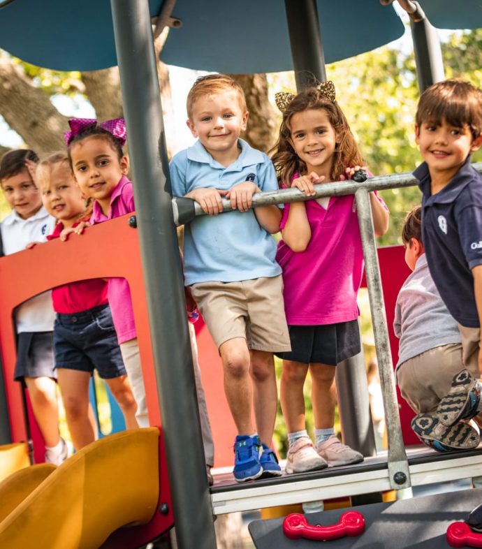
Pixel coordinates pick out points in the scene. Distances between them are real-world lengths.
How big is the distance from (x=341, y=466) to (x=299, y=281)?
0.74 meters

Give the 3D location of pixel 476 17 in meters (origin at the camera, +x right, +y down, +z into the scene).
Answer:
(1.46, -1.59, 5.32)

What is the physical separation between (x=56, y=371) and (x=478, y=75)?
10133mm

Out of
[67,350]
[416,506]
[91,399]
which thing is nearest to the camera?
[416,506]

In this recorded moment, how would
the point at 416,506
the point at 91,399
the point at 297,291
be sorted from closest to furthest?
the point at 416,506 → the point at 297,291 → the point at 91,399

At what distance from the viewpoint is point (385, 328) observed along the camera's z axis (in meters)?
2.96

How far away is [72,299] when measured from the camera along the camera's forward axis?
4.13m

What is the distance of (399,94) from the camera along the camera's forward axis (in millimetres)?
14664

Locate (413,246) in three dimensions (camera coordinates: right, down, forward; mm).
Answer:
(718, -115, 3570)

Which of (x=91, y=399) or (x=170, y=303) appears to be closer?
(x=170, y=303)

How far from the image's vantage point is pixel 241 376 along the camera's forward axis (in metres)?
3.12

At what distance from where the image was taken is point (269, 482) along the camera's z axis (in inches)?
115

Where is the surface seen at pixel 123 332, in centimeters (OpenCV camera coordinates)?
(-50, 25, 364)

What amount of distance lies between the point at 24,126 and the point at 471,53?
7.30 metres

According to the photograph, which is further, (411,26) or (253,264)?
(411,26)

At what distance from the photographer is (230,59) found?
5574mm

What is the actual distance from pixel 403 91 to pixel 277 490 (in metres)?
12.7

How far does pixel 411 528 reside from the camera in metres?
2.80

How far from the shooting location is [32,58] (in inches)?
196

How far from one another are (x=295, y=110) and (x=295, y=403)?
3.92 feet

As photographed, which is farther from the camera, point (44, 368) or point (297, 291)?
point (44, 368)

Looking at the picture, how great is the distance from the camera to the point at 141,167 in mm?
3055

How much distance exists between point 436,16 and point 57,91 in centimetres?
638
